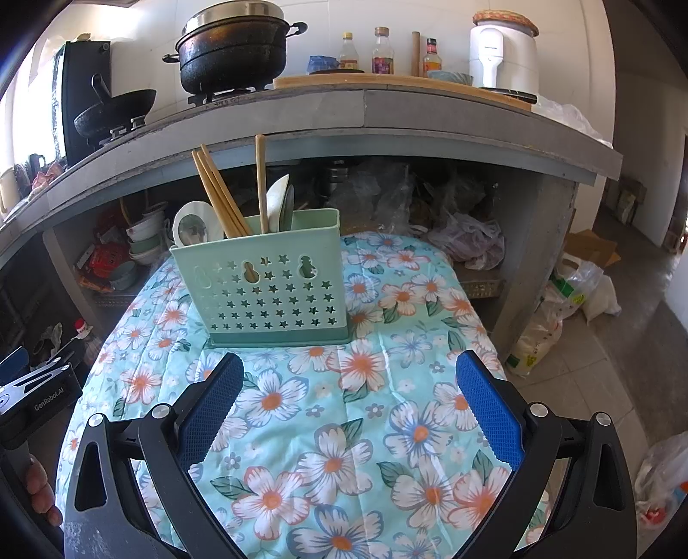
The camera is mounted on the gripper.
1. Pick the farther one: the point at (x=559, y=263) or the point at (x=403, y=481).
the point at (x=559, y=263)
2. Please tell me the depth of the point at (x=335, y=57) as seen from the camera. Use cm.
approximately 60.9 cm
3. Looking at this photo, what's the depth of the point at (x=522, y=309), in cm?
approximately 63.4 cm
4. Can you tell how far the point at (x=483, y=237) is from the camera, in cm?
approximately 60.5 cm
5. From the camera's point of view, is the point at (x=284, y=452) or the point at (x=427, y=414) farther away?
the point at (x=427, y=414)
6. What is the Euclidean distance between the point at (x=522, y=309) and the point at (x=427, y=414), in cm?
approximately 57.9 cm
